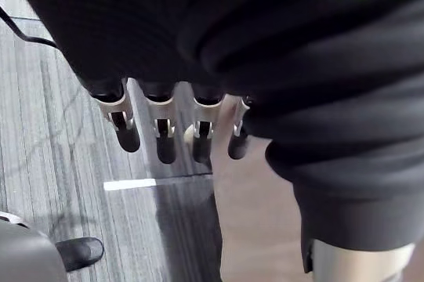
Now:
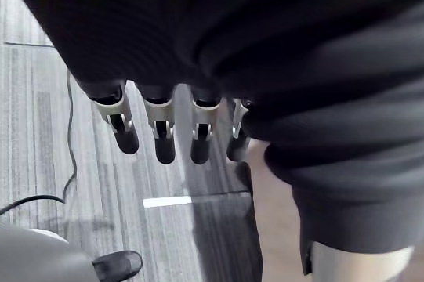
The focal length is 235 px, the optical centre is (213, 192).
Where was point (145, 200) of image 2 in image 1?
[105, 183]
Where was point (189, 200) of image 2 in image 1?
[152, 183]
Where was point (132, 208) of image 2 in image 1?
[92, 191]
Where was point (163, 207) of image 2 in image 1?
[125, 190]
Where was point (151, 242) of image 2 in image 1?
[113, 226]
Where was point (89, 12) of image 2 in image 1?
on the gripper
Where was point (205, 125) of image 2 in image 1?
on the gripper
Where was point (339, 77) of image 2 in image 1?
on the gripper
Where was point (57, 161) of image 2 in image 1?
[5, 142]
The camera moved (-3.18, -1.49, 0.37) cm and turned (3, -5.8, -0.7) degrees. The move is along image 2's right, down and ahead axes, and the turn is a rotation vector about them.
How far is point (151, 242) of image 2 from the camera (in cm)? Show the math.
Match in image 1: (113, 226)
Lens distortion: small
Without the rotation = (113, 226) rotated by (-3, 5.8, 0.7) degrees = (139, 236)
Parallax in x = 139 - 151 = -12 px
Pixels from centre = 139 - 213 = -74 px
Depth = (focal length · move right - pixels from centre · move ahead) / parallax = (235 · (-3.18) - (-74) · 0.37) / (-12) = (-747.3 - (-27.38)) / (-12) = -719.92 / (-12) = 60.0 cm
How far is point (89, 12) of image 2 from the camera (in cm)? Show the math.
Match in image 1: it moves with the camera, so can't triangulate
Depth by eye ≈ 5.9 cm
